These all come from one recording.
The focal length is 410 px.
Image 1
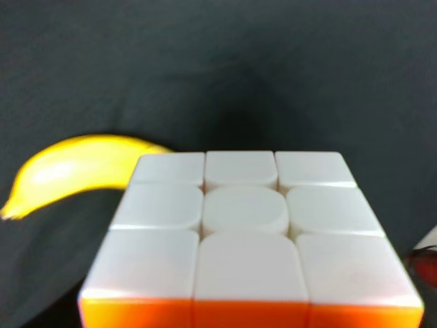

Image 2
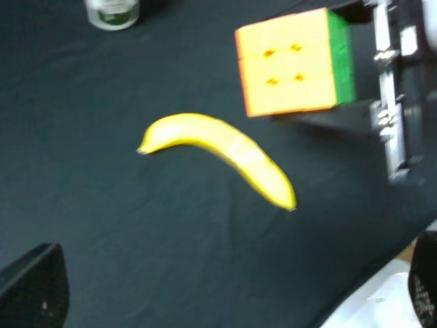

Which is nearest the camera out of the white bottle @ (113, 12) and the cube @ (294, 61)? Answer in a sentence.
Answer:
When the white bottle @ (113, 12) and the cube @ (294, 61) are compared by distance to the camera, the closer is the cube.
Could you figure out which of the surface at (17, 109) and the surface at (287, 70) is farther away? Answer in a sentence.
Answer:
Comparing the surface at (287, 70) and the surface at (17, 109), the more distant object is the surface at (17, 109).
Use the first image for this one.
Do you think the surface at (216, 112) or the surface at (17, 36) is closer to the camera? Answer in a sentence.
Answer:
Looking at the surface at (216, 112) and the surface at (17, 36), the camera sits closer to the surface at (17, 36).
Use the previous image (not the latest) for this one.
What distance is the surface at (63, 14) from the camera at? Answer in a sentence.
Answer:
The distance between the lens and the surface at (63, 14) is 0.272m.
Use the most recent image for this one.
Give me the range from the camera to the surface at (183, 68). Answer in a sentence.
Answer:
The scene depth at the surface at (183, 68) is 0.523m.
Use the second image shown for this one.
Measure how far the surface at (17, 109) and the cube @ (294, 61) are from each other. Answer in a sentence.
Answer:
The distance of the surface at (17, 109) from the cube @ (294, 61) is about 0.336m.
